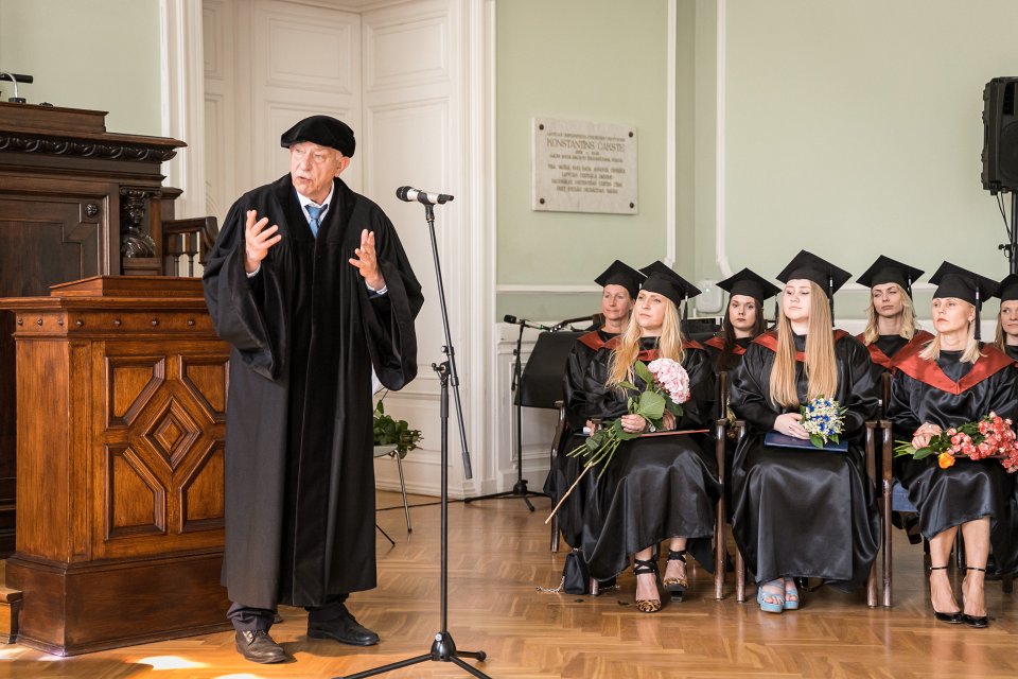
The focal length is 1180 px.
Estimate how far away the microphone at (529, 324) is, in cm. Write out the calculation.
Opposite edges: (503, 317), (549, 330)
Real size parallel to the image plane ≈ 33.4 cm
Size in the image = √((549 − 503)² + (330 − 317)²) = 48 px
Depth = focal length × real size ÷ size in the image = 1180 × 33.4 ÷ 48 = 821.1 cm
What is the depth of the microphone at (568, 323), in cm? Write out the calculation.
Opposite edges: (552, 328), (603, 319)
Real size parallel to the image plane ≈ 34.8 cm
Size in the image = √((603 − 552)² + (328 − 319)²) = 52 px
Depth = focal length × real size ÷ size in the image = 1180 × 34.8 ÷ 52 = 789.7 cm
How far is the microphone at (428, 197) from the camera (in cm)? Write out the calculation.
Opposite edges: (395, 190), (451, 201)
Real size parallel to the image plane ≈ 19.8 cm
Size in the image = √((451 − 395)² + (201 − 190)²) = 57 px
Depth = focal length × real size ÷ size in the image = 1180 × 19.8 ÷ 57 = 409.9 cm
